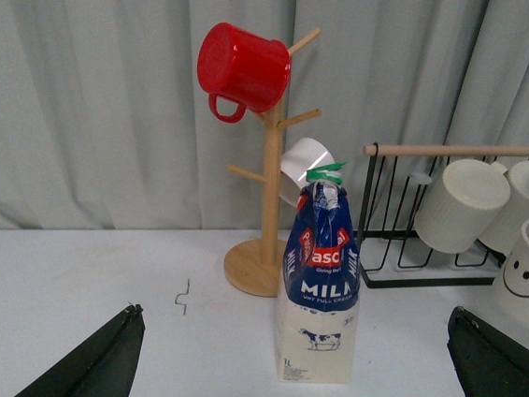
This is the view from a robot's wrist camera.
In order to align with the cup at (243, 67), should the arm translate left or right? Left.
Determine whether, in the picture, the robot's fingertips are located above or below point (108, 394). Above.
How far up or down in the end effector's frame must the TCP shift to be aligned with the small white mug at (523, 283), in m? 0.139 m down.
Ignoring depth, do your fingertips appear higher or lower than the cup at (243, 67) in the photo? Lower.
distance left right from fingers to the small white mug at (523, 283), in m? 0.235 m right.
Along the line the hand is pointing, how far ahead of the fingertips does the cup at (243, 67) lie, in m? About 0.289 m.
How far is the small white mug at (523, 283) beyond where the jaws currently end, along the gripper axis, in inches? About 7.4 in.
